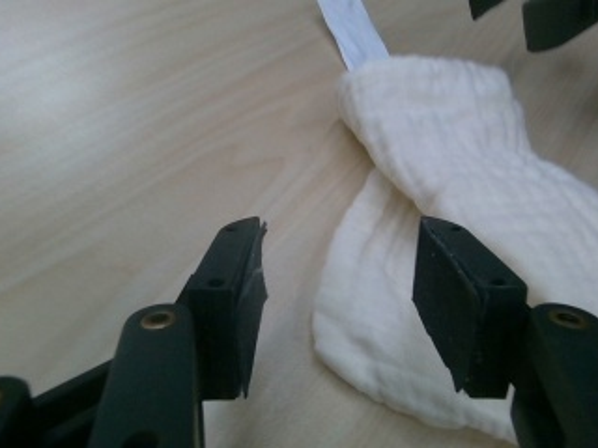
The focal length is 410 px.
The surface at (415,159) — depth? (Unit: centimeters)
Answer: approx. 17.7 cm
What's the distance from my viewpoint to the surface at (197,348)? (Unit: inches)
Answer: approx. 2.6 in
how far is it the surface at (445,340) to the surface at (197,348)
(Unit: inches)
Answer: approx. 1.9 in
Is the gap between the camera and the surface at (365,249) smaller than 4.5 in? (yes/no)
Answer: no
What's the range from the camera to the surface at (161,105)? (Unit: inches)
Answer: approx. 7.9 in
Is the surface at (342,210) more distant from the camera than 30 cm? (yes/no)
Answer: no
